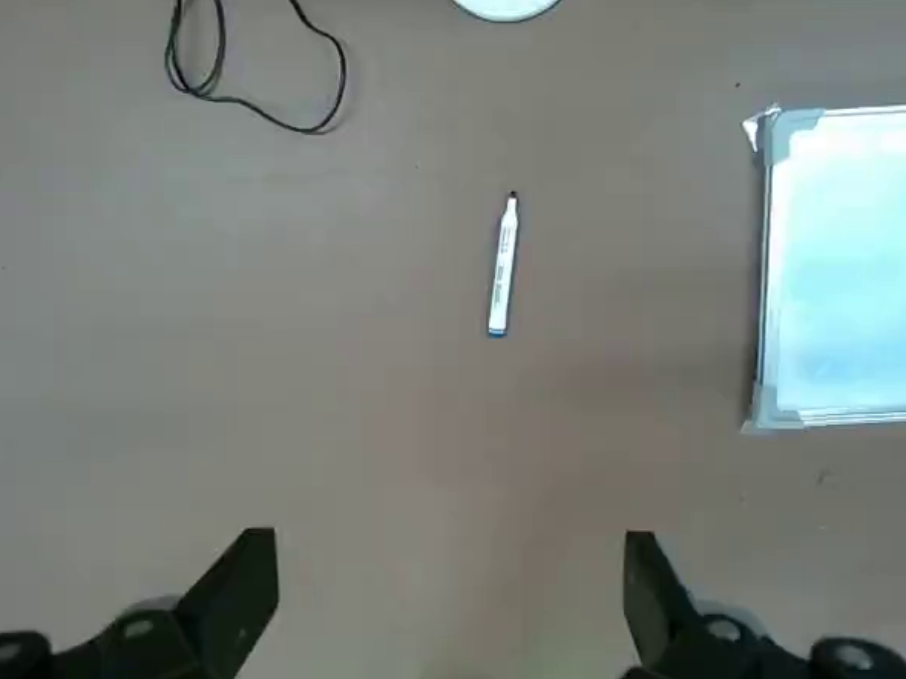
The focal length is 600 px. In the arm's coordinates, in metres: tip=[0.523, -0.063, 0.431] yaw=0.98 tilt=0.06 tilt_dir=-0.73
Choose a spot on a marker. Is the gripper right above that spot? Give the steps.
Marker: at (508, 224)
Spot straight below the gripper: (488, 316)
Gap right in the image: about 0.019 m
Gap up in the image: about 0.088 m
Image right, in the arm's axes = (cos(yaw), sin(yaw)) = (cos(0.98), sin(0.98)) = (0.557, 0.830)
Image up, in the arm's axes = (-sin(yaw), cos(yaw)) = (-0.830, 0.557)
Move = gap right * image right + gap up * image up = 0.019 * (0.557, 0.830) + 0.088 * (-0.830, 0.557) = (-0.062, 0.065) m
New position = tip + move = (0.523, -0.063) + (-0.062, 0.065) = (0.461, 0.002) m
Length of the move = sqrt((-0.062)^2 + 0.065^2) = 0.090 m
Lined up (within 0.02 m)? 0.090 >= 0.02, so no
